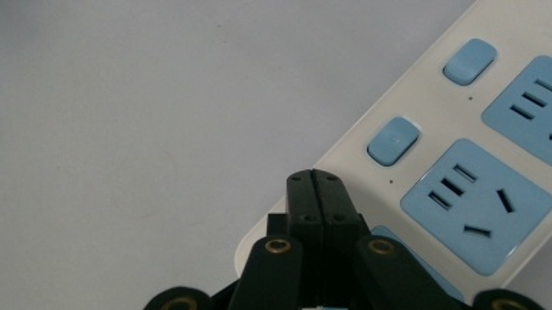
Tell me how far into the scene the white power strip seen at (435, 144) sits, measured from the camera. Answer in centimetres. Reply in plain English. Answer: Looking through the camera, the white power strip seen at (435, 144) is about 10.8 cm away.
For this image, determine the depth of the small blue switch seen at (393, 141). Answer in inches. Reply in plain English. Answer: The small blue switch seen at (393, 141) has a depth from the camera of 4.3 in.
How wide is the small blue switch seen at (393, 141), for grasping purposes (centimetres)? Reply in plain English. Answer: In reality, the small blue switch seen at (393, 141) is 1.2 cm wide.
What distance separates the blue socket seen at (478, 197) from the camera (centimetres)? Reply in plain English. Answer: Along the camera's viewing axis, the blue socket seen at (478, 197) is 10.0 cm out.
